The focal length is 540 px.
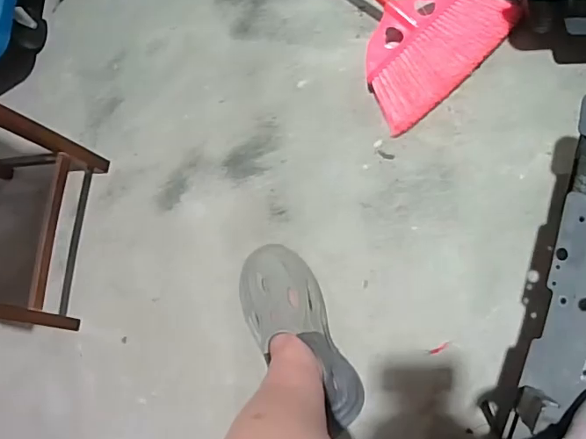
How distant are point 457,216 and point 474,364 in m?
0.22

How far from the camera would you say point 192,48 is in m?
1.06

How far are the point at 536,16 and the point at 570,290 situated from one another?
1.359 feet

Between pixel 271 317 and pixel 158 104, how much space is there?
541 mm

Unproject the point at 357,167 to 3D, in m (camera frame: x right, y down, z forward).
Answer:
(0.104, -0.086, 0.875)

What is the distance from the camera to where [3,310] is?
36.62 inches

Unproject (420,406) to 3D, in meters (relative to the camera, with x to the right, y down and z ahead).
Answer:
(0.189, 0.269, 0.741)

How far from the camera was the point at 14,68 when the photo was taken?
1.23m

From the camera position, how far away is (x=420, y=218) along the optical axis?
2.672ft

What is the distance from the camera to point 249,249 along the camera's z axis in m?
0.91

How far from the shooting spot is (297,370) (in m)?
0.64

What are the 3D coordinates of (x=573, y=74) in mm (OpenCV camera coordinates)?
(446, -253, 769)

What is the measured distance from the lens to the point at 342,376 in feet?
2.48

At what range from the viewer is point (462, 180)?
0.81 meters

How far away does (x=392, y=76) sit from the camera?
829 millimetres
